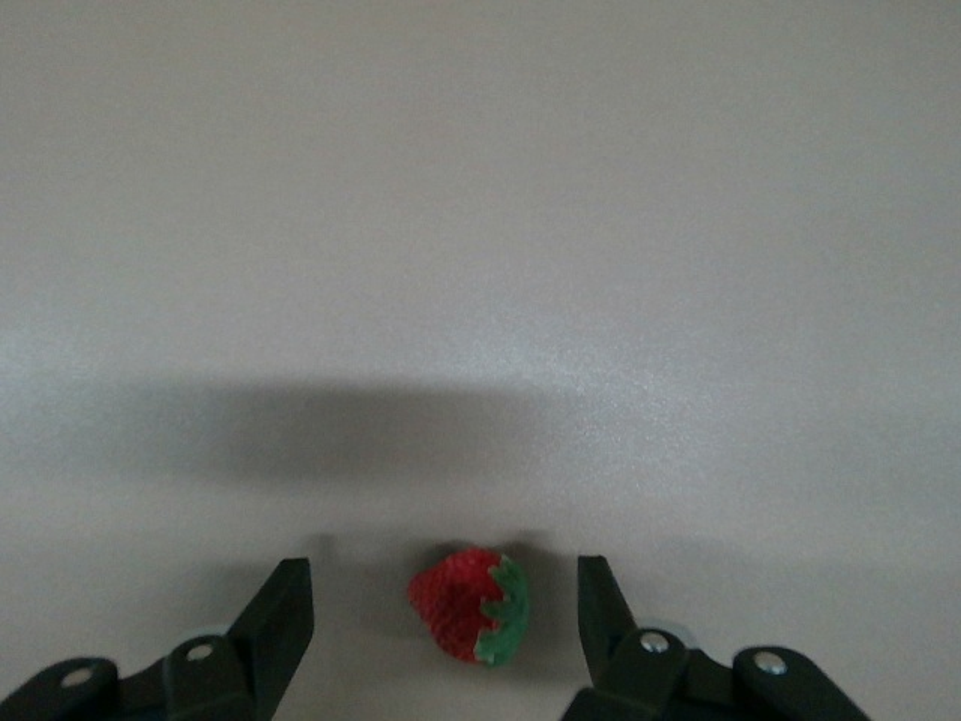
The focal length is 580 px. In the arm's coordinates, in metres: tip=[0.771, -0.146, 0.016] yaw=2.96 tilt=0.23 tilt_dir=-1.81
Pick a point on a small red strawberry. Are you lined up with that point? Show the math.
Small red strawberry: pixel (469, 600)
Where the gripper would land: (448, 562)
Gap right in the picture: about 0.007 m
Gap up in the picture: about -0.010 m
Picture right, in the arm's axes = (cos(yaw), sin(yaw)) = (cos(2.96), sin(2.96)) = (-0.984, 0.181)
Picture up, in the arm's axes = (-sin(yaw), cos(yaw)) = (-0.181, -0.984)
Move = gap right * picture right + gap up * picture up = 0.007 * (-0.984, 0.181) + (-0.010) * (-0.181, -0.984) = (-0.005, 0.011) m
Goal = tip + move = (0.771, -0.146) + (-0.005, 0.011) = (0.766, -0.135) m
Length of the move = sqrt((-0.005)^2 + 0.011^2) = 0.012 m
Lined up (within 0.02 m)? 0.012 < 0.02, so yes
